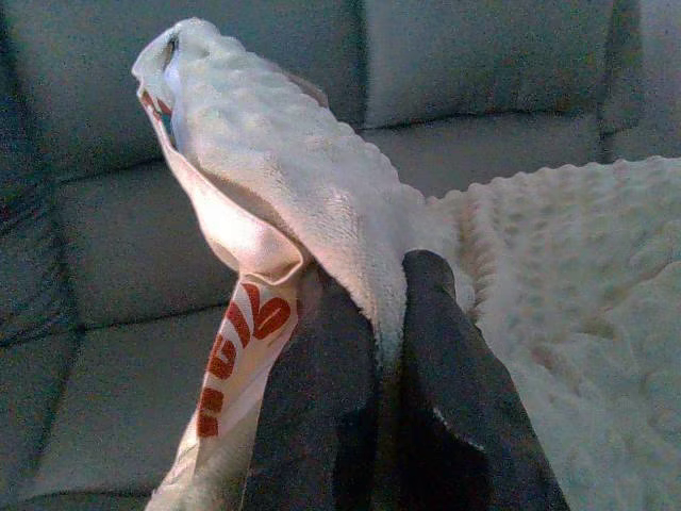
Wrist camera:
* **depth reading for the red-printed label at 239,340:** 9.6 cm
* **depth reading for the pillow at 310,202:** 8.8 cm
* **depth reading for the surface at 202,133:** 12.5 cm
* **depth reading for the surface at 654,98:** 92.2 cm
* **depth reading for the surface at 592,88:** 89.3 cm
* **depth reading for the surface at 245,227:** 9.5 cm
